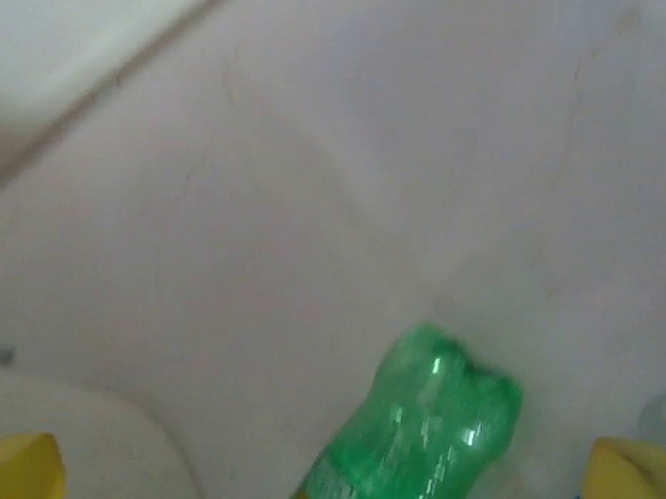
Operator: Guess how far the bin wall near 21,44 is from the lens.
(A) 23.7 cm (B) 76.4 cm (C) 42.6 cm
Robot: (C)
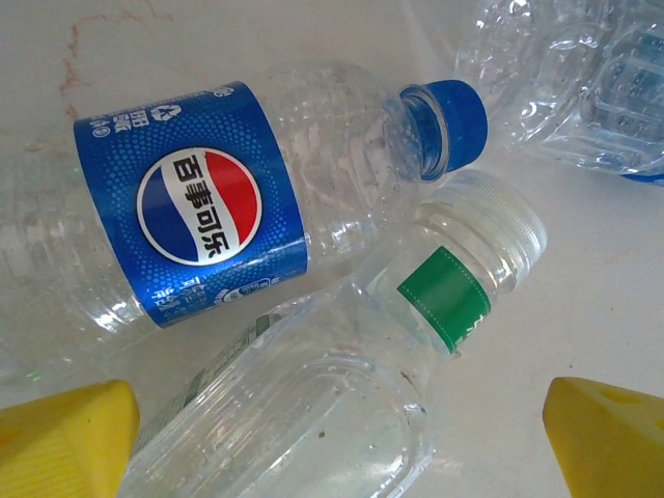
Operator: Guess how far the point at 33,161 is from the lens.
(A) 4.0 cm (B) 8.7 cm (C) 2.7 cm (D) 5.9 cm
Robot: (B)
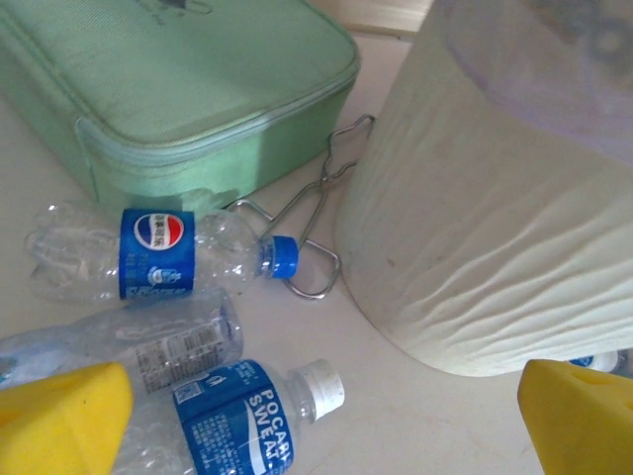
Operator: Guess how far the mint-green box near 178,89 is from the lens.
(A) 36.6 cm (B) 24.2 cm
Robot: (B)
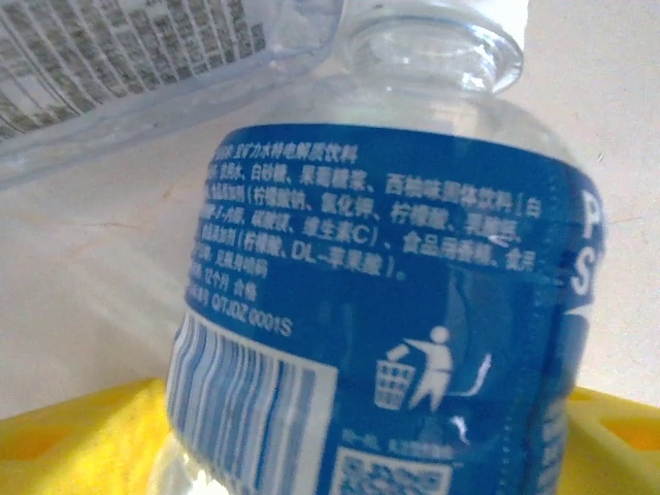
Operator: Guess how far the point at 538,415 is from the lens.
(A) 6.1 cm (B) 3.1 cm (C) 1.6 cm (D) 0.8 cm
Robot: (A)
